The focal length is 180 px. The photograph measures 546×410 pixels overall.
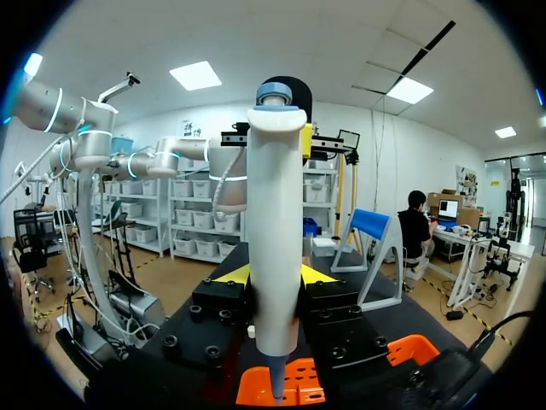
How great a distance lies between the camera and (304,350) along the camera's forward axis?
26.9 cm

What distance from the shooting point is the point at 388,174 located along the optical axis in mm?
2644

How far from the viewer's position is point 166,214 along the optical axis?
2.70 meters

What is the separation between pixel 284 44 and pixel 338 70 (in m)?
0.78

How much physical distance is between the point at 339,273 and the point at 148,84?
3187 millimetres

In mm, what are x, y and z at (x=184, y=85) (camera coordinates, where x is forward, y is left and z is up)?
(2011, 1353, 1672)

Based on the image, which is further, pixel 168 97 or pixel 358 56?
pixel 168 97

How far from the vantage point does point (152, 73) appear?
5.014 ft

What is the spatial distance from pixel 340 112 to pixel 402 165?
145.2 cm

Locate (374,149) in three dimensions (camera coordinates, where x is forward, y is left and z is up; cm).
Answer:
(263.9, -166.0, 83.6)

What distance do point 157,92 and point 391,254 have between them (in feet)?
15.80

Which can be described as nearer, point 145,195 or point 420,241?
point 420,241

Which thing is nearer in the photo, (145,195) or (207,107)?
(145,195)

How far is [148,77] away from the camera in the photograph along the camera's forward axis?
62.79 inches

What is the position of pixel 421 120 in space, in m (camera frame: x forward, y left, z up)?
(2.419, -2.863, 1.565)

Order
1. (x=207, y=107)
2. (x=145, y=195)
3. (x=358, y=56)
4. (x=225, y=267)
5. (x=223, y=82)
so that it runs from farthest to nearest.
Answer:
(x=207, y=107) → (x=145, y=195) → (x=223, y=82) → (x=358, y=56) → (x=225, y=267)

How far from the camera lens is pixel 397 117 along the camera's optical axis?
2597 mm

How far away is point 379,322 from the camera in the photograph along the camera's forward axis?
0.32m

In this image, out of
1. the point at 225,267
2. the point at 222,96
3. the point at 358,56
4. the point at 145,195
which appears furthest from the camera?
the point at 222,96

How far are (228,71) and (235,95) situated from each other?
0.67 m

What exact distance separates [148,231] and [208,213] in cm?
141.2

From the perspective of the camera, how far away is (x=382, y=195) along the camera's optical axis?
265.7 cm

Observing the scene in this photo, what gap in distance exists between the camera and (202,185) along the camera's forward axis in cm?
231.8
